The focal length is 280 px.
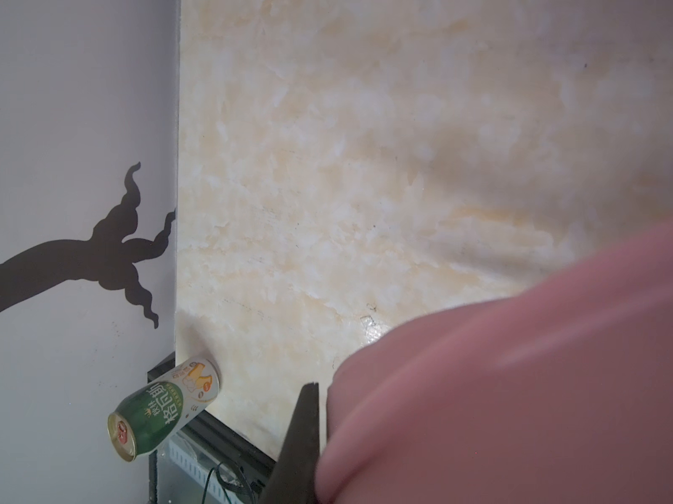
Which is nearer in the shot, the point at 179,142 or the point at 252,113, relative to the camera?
the point at 252,113

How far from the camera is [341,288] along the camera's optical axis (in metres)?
0.29

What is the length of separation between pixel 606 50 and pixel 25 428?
26.23 inches

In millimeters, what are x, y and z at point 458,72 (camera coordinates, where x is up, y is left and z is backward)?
(128, -91, -213)

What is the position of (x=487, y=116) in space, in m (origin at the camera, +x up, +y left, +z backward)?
(0.094, -0.111, -0.211)

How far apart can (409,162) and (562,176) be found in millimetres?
104

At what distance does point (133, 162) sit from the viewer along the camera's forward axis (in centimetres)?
37.5

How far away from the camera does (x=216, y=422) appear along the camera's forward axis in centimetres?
41.9

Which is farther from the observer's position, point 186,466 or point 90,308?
point 186,466

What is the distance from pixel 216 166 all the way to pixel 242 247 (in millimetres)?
97

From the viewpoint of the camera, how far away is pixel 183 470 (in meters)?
0.48

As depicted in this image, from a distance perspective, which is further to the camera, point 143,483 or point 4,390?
point 143,483

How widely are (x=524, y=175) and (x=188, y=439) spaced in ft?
1.83

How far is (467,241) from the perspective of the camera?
0.23 metres

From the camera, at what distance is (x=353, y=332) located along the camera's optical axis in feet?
0.96

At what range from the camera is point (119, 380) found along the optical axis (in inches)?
17.31

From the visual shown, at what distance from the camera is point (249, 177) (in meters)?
0.31
